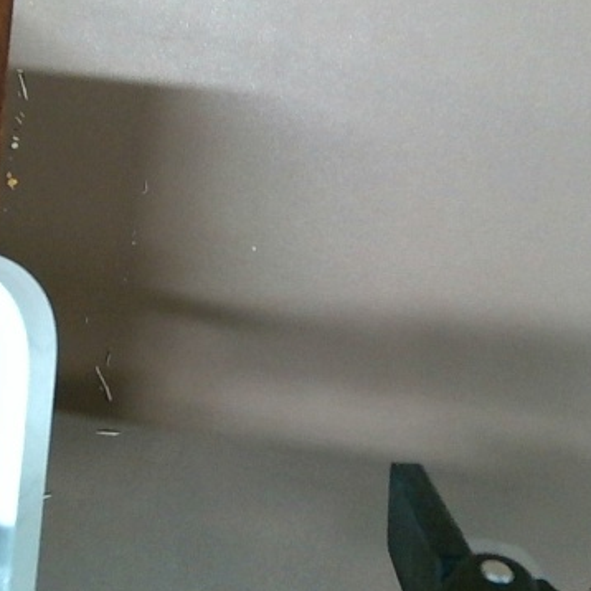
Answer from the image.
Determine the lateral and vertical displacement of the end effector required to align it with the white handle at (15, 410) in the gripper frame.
34 mm left; 31 mm up
